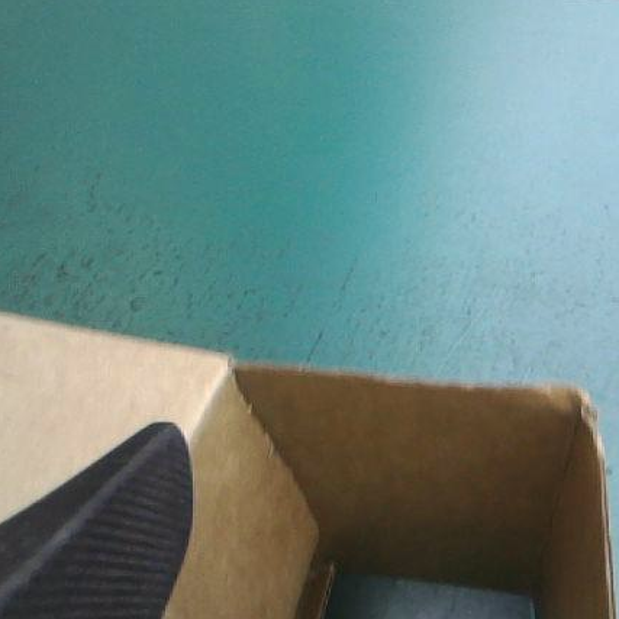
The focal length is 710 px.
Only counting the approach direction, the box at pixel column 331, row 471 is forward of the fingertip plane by 5.0 inches.
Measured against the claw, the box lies left.
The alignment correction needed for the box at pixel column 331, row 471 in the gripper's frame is 1.3 inches to the left and 3.5 inches down.
